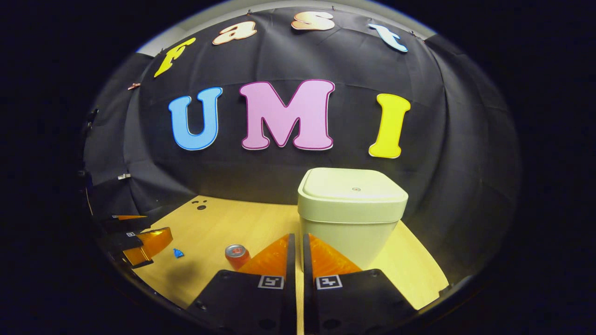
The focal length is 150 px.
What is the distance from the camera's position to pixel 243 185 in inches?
27.10

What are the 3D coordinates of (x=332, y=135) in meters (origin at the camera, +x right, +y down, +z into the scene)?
(0.126, -0.156, 0.527)

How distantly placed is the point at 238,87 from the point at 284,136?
0.29 metres

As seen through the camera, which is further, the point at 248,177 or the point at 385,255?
the point at 248,177

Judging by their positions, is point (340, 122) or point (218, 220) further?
point (218, 220)

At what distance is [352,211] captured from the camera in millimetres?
205

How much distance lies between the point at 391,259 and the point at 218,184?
0.83 m

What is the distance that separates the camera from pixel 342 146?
1.784 feet

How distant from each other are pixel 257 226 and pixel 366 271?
0.56 meters

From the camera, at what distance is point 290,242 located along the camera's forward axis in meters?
0.13

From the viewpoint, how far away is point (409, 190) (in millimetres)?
602

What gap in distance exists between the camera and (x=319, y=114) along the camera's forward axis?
494 millimetres

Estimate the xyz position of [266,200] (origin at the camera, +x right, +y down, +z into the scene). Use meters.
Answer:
(-0.158, 0.160, 0.726)

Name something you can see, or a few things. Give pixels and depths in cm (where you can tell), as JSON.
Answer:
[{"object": "red pop can", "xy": [236, 256], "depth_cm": 26.9}, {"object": "wooden table", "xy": [223, 228], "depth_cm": 53.0}, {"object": "small blue scrap", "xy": [178, 253]}, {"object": "pale green bin", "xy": [351, 218], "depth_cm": 20.9}]

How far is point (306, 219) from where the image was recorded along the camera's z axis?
0.23 metres

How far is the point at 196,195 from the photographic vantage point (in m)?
0.80

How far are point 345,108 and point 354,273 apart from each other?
545 mm
